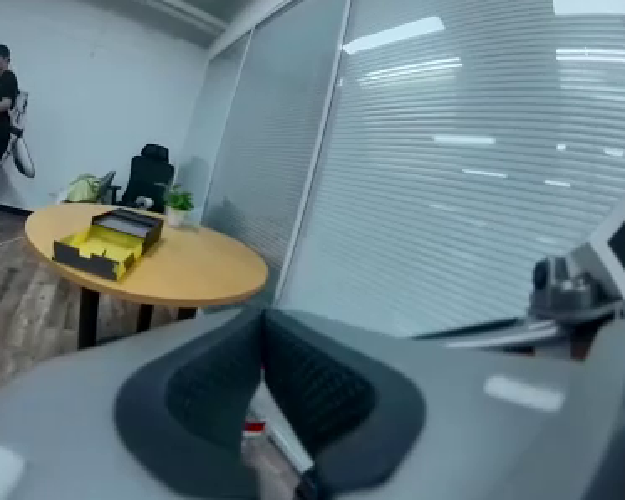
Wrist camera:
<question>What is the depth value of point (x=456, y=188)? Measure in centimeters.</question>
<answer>70.1 centimeters</answer>
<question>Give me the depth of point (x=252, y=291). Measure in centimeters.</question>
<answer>81.6 centimeters</answer>
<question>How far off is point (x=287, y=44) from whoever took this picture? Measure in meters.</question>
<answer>1.258 meters</answer>
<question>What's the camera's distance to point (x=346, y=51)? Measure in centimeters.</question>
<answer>95.1 centimeters</answer>
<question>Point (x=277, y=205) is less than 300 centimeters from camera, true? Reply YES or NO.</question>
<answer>YES</answer>
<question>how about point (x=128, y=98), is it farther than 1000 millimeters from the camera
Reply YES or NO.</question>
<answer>YES</answer>
